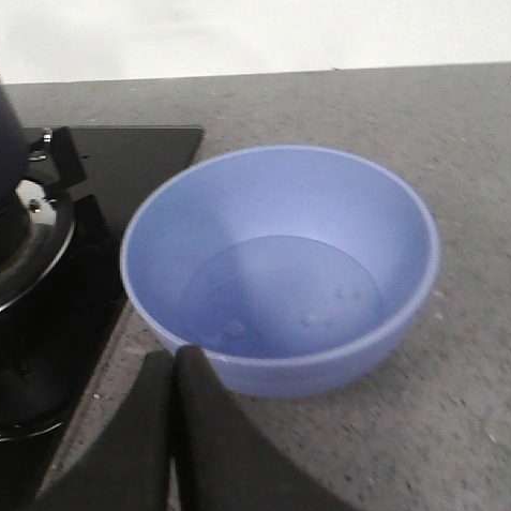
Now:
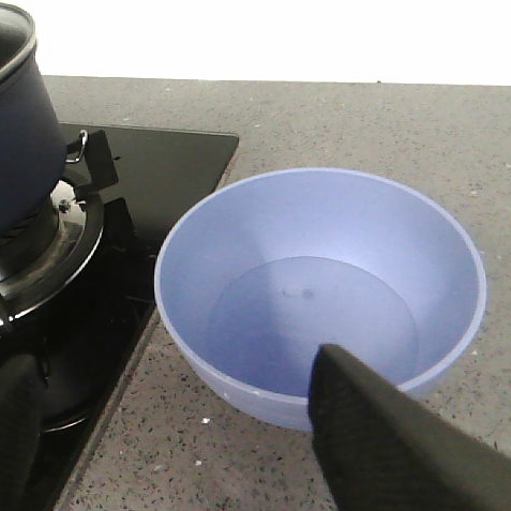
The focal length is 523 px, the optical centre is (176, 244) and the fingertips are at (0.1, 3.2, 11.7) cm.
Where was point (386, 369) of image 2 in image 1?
[353, 334]
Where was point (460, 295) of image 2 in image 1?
[417, 259]
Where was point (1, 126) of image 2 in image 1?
out of view
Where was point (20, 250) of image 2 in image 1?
out of view
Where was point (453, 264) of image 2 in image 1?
[410, 229]
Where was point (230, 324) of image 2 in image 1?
[202, 304]
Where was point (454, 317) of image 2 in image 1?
[410, 277]
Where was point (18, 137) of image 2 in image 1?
out of view
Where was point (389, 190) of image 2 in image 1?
[344, 162]
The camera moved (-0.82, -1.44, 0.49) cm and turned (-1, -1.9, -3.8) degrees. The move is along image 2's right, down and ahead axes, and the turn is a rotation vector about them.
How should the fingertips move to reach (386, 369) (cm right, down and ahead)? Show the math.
In image 1: (353, 334)
Lens distortion: small
Corrected for the turn = (353, 334) rotated by (1, 1.9, 3.8) degrees = (366, 338)
Parallax in y = 338 - 369 = -31 px
Pixels from centre = 338 - 244 = 94 px
Depth = (focal length × move down - pixels from centre × move ahead) / parallax = (523 × (-1.44) - 94 × 0.49) / (-31) = (-753.12 - 46.06) / (-31) = -799.18 / (-31) = 25.8 cm
Right of the camera ≈ 10.2 cm
Down from the camera ≈ 6.1 cm
From the fingertips = (right, down, depth) - fingertips = (10.2, 6.1, 25.8) - (0.1, 3.2, 11.7) = (10.1, 2.9, 14.1) cm
Is that point where the fingertips would close? no
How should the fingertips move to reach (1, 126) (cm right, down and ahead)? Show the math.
In image 1: out of view, so can't triangulate
Estimated depth ≈ 28.3 cm
Right of the camera = (x - centre x) × depth / focal length = (1 - 176) × 28.3 / 523 = -9.5 cm
Down from the camera = (y - centre y) × depth / focal length = (126 - 244) × 28.3 / 523 = -6.4 cm
From the fingertips = (right, down, depth) - fingertips = (-9.5, -6.4, 28.3) - (0.1, 3.2, 11.7) = (-9.6, -9.6, 16.6) cm
Is that point where the fingertips would close? no
